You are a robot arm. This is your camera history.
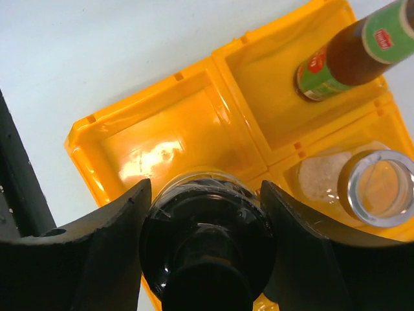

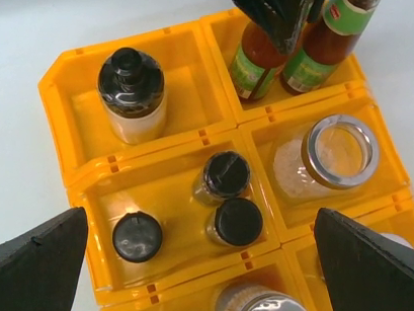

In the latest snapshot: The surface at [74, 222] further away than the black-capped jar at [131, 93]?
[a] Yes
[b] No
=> b
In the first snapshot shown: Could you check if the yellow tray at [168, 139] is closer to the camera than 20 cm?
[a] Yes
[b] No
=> b
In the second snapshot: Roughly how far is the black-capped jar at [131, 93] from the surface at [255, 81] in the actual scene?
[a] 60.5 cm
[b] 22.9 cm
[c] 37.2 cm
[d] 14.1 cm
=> d
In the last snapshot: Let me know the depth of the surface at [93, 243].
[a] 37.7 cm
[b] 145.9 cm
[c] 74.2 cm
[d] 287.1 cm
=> a
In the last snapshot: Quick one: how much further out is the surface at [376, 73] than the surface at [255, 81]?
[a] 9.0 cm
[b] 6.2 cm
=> a
